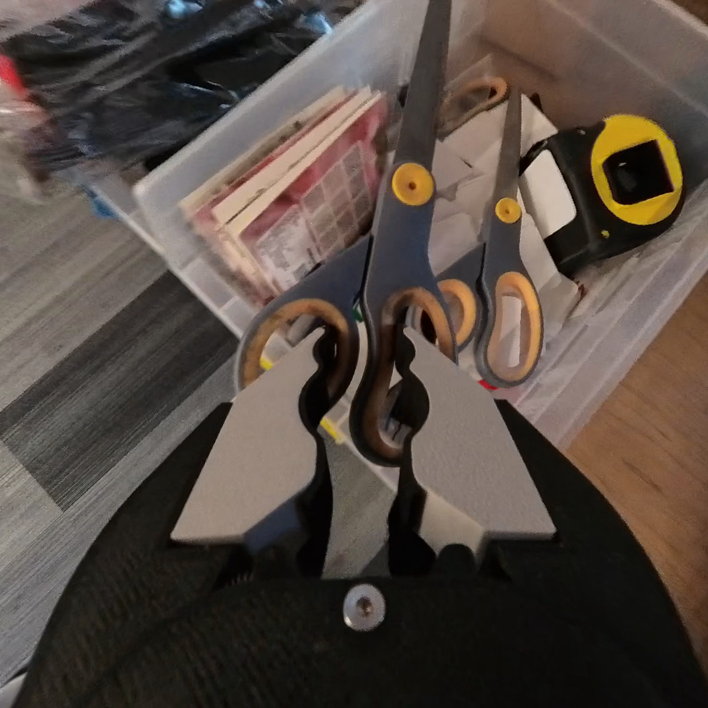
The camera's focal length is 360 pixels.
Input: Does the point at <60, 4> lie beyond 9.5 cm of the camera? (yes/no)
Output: yes
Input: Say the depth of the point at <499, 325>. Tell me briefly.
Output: I'd say 21.0 cm.
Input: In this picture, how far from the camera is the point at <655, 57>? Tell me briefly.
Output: Its depth is about 20.9 cm.
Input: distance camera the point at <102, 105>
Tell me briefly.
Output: Maybe 20.8 cm.
